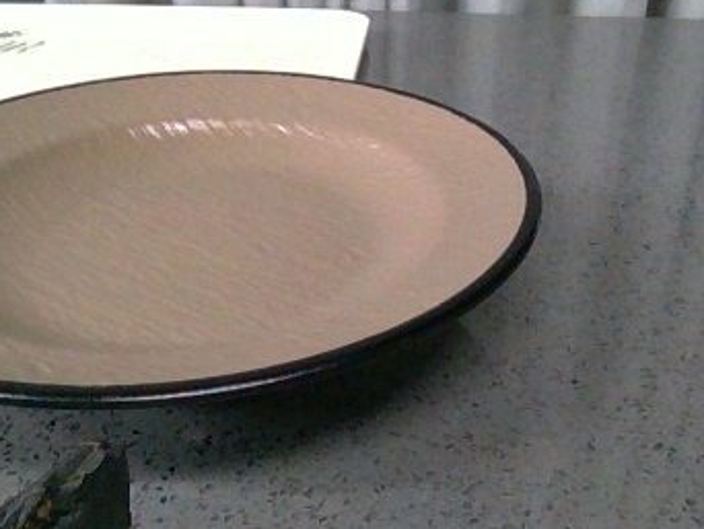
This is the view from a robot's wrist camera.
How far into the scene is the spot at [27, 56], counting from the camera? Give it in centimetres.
about 56.1 cm
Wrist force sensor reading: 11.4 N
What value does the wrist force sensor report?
The wrist force sensor reports 11.4 N.
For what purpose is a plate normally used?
A plate is normally used for serving or eating food.
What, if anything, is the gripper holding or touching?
The gripper does not appear to be holding or touching anything.
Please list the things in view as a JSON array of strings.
["beige plate with a black rim", "flat white object with rounded corner", "speckled grey surface", "dark gripper tip"]
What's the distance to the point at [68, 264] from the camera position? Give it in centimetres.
about 28.0 cm
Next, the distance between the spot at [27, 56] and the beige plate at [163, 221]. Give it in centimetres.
about 32.3 cm
